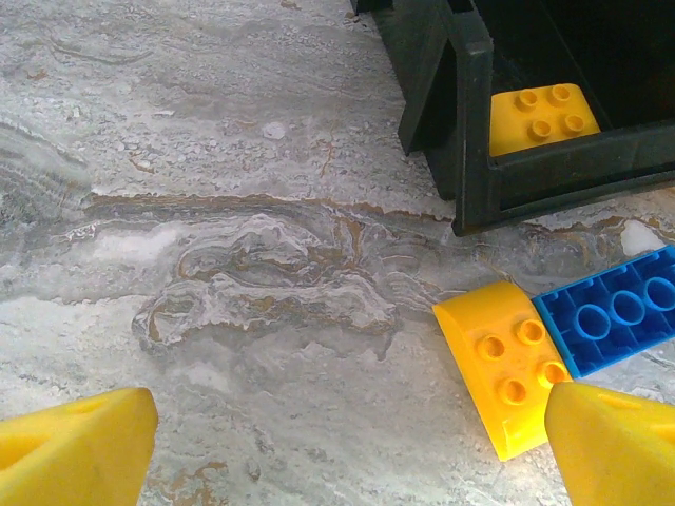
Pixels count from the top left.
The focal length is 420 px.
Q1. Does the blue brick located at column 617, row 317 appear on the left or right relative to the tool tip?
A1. Right

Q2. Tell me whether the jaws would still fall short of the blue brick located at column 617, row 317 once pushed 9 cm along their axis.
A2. Nope

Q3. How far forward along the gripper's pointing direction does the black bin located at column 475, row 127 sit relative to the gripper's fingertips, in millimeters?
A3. 71 mm

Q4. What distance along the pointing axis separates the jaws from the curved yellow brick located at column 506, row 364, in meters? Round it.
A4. 0.05 m

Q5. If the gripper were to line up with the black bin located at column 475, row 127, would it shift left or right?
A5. Right

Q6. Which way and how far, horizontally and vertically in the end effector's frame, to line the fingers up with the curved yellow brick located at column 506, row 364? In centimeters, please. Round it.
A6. Right by 6 cm; down by 3 cm

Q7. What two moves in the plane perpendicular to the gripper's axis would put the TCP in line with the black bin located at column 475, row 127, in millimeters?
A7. Right by 41 mm; up by 51 mm

